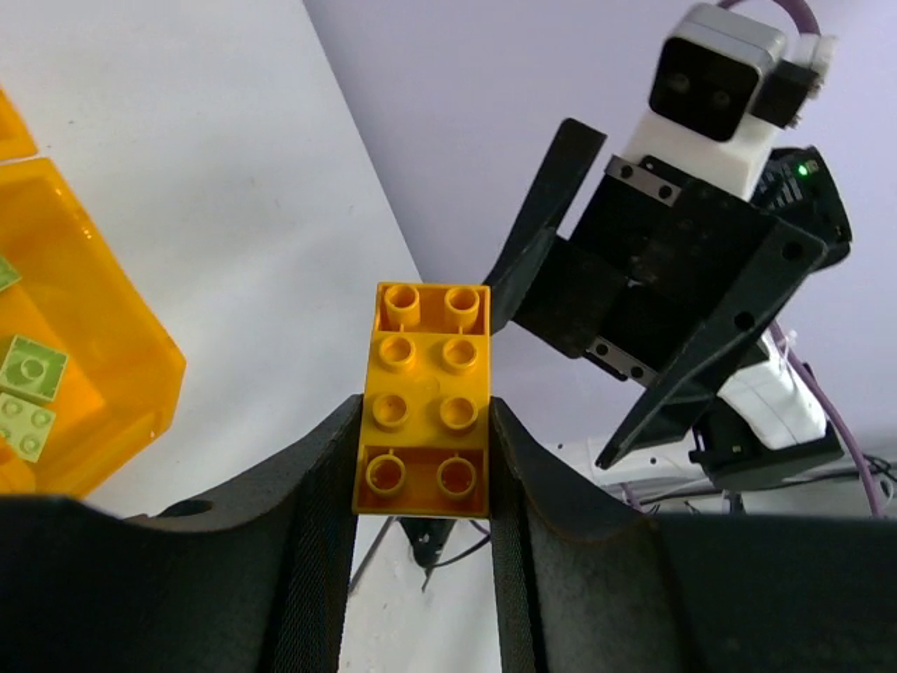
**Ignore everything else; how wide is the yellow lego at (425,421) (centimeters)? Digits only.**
3.0

